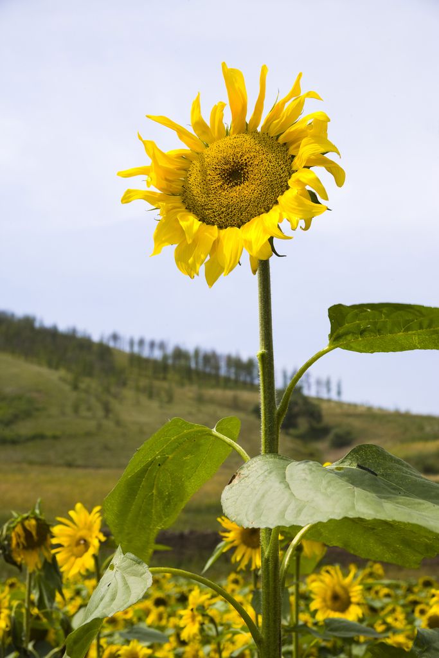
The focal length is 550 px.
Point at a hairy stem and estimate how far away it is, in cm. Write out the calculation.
Location: (267, 362)
Opposite edges: (264, 261), (269, 451)
Apparent size = √((269 − 264)² + (451 − 261)²) = 190 px
True size ≈ 14.8 cm
Distance = focal length × true size / apparent size = 550 × 14.8 / 190 = 42.8 cm
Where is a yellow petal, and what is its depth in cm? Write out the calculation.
Location: (236, 98)
Opposite edges: (224, 62), (240, 132)
Apparent size = √((240 − 224)² + (132 − 62)²) = 72 px
True size ≈ 6.2 cm
Distance = focal length × true size / apparent size = 550 × 6.2 / 72 = 47.4 cm
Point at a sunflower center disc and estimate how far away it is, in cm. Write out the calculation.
Location: (237, 180)
Opposite edges: (187, 207), (286, 149)
Apparent size = √((286 − 187)² + (207 − 149)²) = 115 px
True size ≈ 9.5 cm
Distance = focal length × true size / apparent size = 550 × 9.5 / 115 = 45.4 cm
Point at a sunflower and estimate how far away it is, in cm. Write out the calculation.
Location: (236, 178)
Opposite edges: (153, 251), (319, 99)
Apparent size = √((319 − 153)² + (251 − 99)²) = 225 px
True size ≈ 18.5 cm
Distance = focal length × true size / apparent size = 550 × 18.5 / 225 = 45.2 cm
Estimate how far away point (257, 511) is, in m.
0.32
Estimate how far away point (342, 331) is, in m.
0.41
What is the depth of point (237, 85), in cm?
46.7
